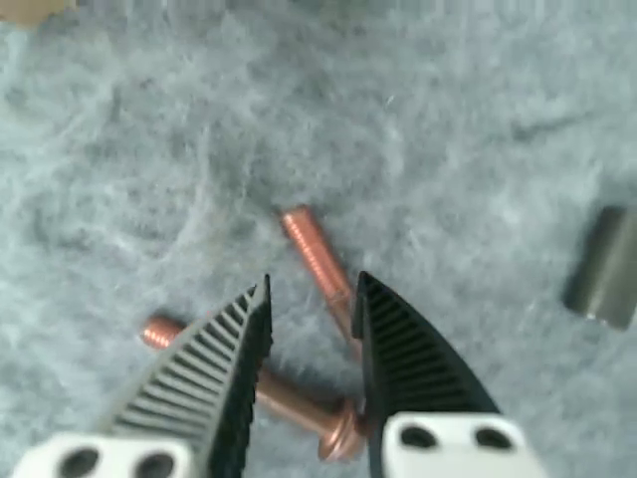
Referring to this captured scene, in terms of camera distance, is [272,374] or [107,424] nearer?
[107,424]

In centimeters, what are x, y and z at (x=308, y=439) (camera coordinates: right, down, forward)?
(-0.3, 6.4, 14.6)

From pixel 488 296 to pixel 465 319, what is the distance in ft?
0.033

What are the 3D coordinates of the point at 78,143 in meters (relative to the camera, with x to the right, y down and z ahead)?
(-0.067, -0.027, 0.126)

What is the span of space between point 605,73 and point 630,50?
0.41 inches

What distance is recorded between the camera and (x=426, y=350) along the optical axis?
0.319 ft

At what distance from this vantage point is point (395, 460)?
7.0 centimetres

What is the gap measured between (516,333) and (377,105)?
0.085 m

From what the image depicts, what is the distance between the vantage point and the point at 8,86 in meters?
0.123

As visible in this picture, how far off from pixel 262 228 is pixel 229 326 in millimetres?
36

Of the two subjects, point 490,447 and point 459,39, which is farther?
point 459,39

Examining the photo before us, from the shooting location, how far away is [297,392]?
135 millimetres

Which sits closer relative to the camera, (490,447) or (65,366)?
(490,447)

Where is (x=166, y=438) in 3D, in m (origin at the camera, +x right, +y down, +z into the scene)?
(-0.025, 0.033, 0.076)

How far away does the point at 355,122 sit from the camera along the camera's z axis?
0.431 ft

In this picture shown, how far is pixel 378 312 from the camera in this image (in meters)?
0.111

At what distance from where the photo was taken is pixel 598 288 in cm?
13.3

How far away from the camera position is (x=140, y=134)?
0.415ft

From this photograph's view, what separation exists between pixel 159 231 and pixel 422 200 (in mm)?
78

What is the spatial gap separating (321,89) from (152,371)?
87 mm

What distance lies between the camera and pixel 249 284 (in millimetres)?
134
